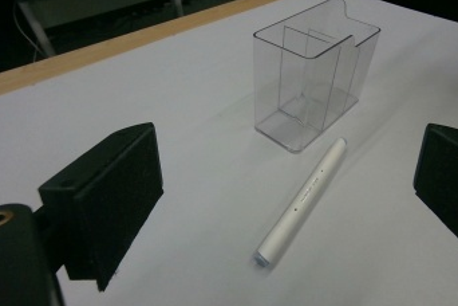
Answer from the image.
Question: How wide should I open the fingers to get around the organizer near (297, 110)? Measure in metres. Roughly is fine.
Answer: Approximately 0.15 metres.

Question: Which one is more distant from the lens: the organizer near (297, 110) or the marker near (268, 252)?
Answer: The organizer is deeper.

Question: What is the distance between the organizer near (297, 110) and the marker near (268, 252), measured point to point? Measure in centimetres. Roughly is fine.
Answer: Roughly 12 centimetres.

